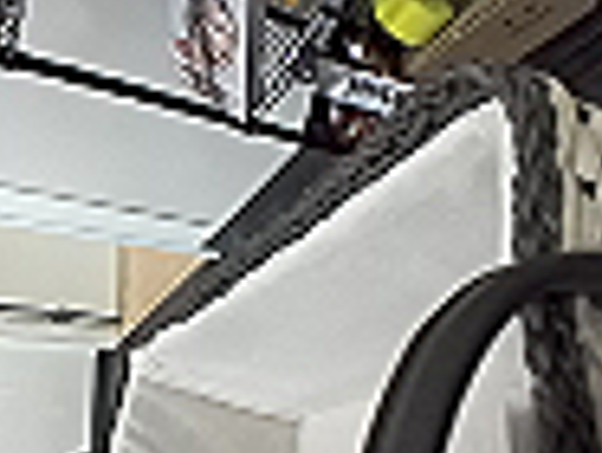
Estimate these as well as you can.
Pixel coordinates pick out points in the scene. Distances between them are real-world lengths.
From the spot at pixel 9,436 to the spot at pixel 223,67 it is nine feet.
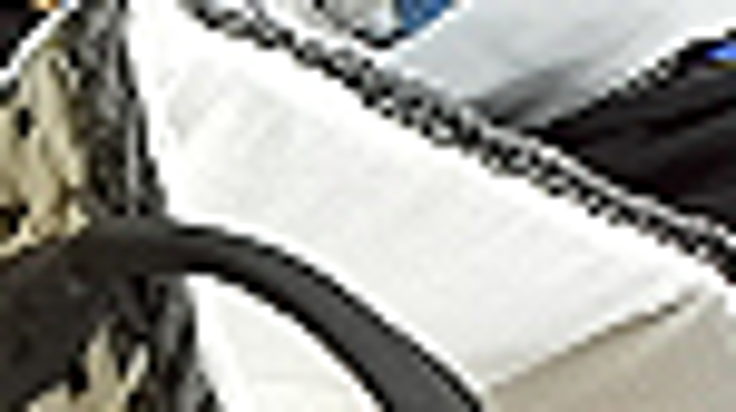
From the spot at pixel 603,44 to the spot at pixel 701,103 it is one foot.
